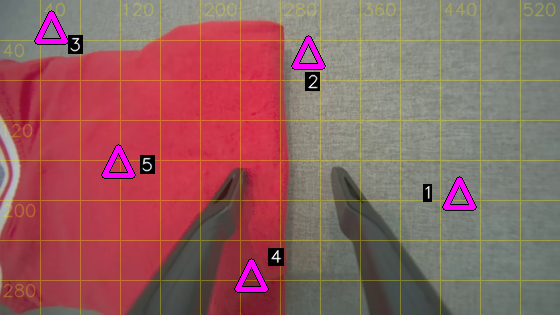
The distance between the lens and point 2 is 12.5cm.
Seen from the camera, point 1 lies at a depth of 9.9cm.
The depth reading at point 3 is 20.0cm.
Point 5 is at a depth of 11.2cm.
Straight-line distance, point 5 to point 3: 21.4cm.
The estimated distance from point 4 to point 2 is 12.3cm.
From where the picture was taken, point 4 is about 10.1cm away.
